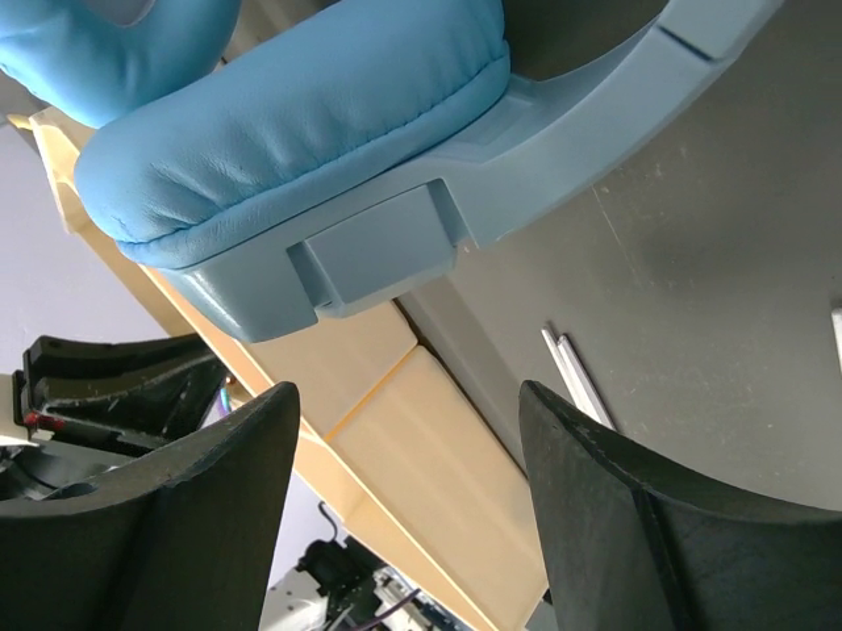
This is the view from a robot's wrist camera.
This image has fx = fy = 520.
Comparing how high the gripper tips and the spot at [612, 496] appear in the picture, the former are higher.
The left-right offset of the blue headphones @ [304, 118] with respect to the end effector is 0.5 inches to the left.
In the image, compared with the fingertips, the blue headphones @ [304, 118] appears higher.
